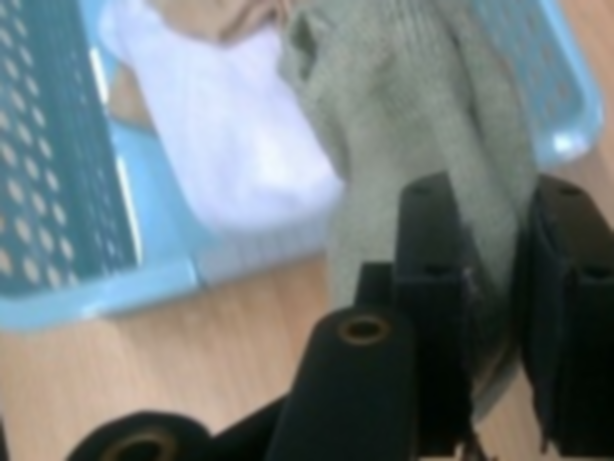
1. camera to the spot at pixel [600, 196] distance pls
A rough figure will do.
It's roughly 28 cm from the lens.
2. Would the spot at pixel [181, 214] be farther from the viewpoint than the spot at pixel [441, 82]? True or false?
True
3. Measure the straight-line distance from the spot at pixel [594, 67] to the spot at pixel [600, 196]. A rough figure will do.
~7 cm
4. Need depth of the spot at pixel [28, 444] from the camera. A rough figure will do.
The camera is 28 cm from the spot at pixel [28, 444].
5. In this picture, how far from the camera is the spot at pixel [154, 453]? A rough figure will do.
Roughly 6 cm.
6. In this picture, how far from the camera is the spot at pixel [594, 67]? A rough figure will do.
30 cm.
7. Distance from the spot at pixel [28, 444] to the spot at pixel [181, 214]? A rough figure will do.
Around 11 cm.
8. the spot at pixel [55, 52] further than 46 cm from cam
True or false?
False
